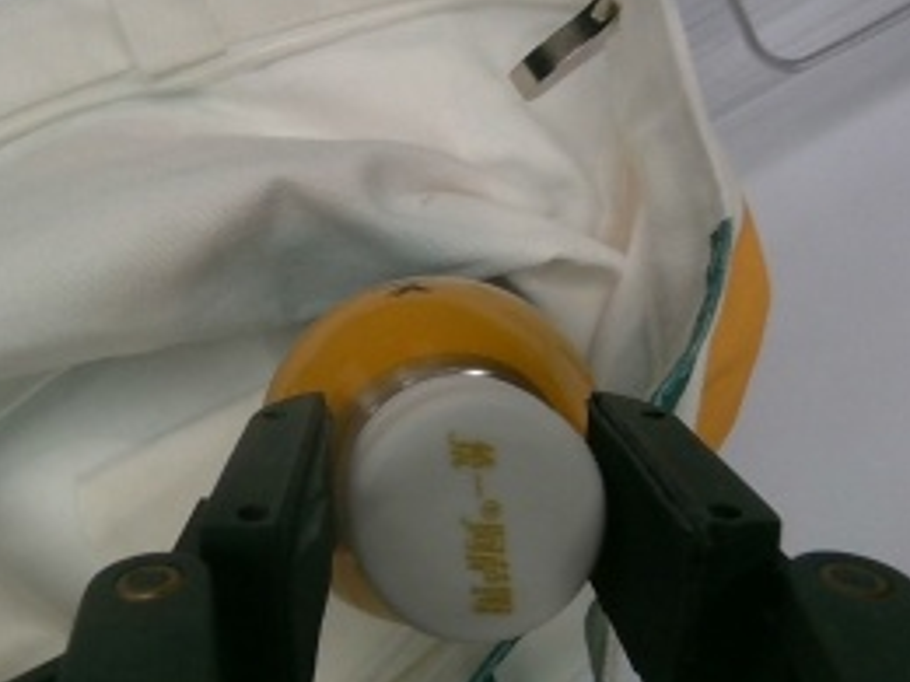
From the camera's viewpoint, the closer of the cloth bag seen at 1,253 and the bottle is the bottle.
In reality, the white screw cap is 3 centimetres wide.
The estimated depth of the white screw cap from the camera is 9 centimetres.
